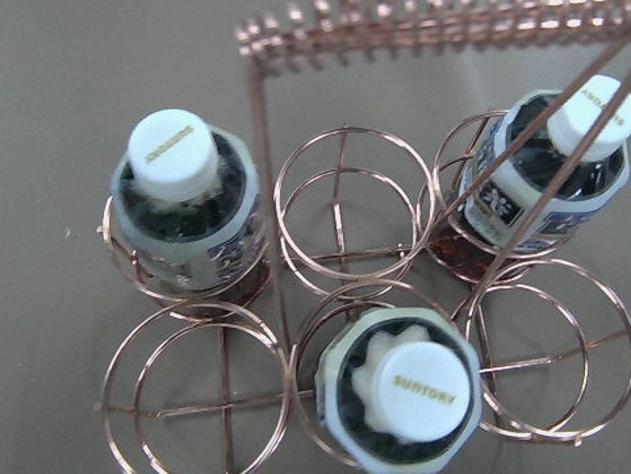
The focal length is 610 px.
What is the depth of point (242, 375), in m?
0.397
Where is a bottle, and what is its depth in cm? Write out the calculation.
Pixel: (184, 184)
Edge pixels: (113, 214), (258, 200)
Span in pixels = √((258 - 113)² + (214 - 200)²) = 146 px
True span ≈ 5.9 cm
Distance = focal length · true span / span in pixels = 610 · 5.9 / 146 = 24.7 cm
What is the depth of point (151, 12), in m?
0.502
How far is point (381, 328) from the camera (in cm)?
23.3
